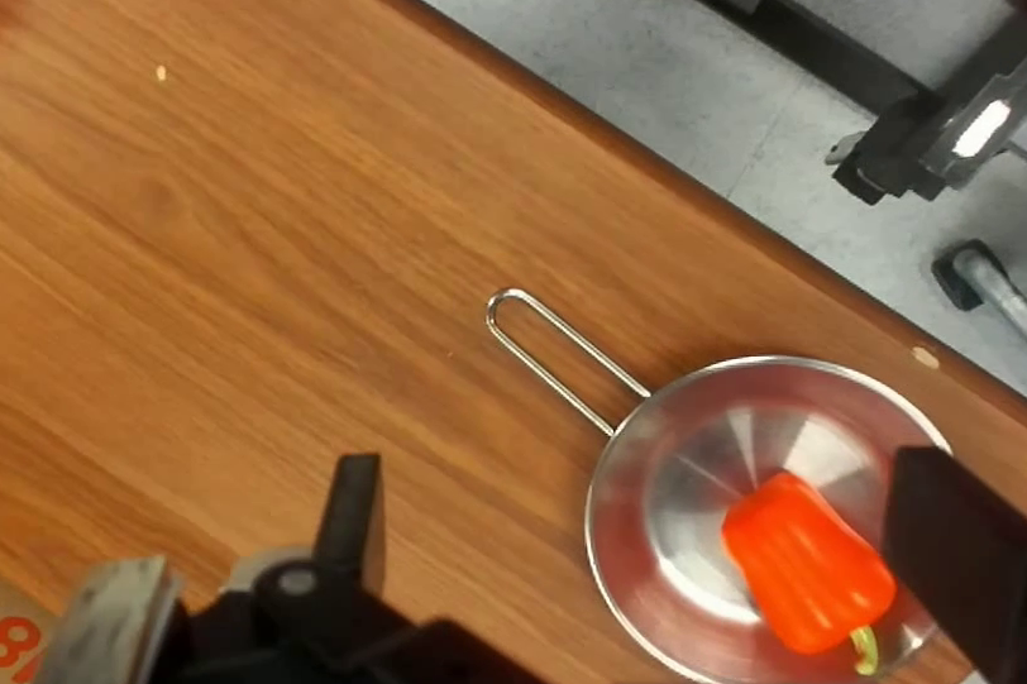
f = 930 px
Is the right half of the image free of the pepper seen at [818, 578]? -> No.
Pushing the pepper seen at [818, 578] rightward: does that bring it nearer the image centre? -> No.
